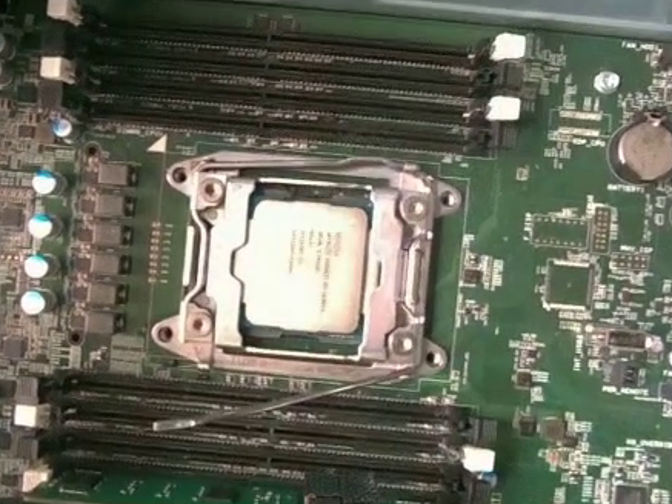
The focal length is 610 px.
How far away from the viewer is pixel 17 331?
0.212 m

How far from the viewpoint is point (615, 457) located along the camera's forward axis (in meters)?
0.220

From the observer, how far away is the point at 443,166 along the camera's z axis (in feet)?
0.721

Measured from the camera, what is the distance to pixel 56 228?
20.8cm

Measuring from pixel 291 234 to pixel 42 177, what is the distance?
88 mm

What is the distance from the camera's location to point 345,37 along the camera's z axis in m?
0.217

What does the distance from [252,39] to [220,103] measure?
0.026m

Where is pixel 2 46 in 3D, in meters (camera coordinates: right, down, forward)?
(-0.116, -0.072, 0.206)

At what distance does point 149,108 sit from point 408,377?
13.3cm

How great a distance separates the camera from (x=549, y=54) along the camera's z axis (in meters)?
0.223

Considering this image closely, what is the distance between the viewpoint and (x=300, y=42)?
0.217m

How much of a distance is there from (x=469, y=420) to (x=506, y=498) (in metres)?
0.040

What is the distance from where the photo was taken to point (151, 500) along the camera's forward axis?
205mm

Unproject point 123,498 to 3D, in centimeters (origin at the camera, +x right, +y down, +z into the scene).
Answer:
(-7.4, 8.6, 20.5)

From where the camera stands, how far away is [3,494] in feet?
0.688

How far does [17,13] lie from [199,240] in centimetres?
10.7

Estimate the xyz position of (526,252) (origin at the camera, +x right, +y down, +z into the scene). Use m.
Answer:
(0.068, 0.000, 0.220)

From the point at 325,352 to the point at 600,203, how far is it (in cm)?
11.2
